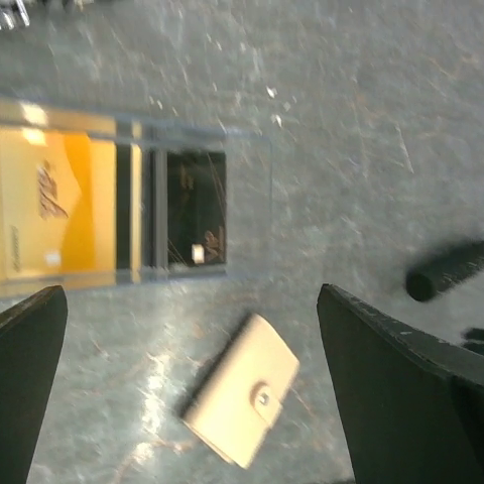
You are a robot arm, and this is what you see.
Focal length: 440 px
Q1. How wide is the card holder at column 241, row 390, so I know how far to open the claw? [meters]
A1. ~0.106 meters

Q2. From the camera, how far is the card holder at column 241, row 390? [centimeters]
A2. ~35.3 centimeters

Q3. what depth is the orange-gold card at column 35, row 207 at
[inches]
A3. ~10.0 inches

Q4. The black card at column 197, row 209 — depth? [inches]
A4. ~12.4 inches

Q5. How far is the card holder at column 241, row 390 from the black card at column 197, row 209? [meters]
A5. ~0.153 meters

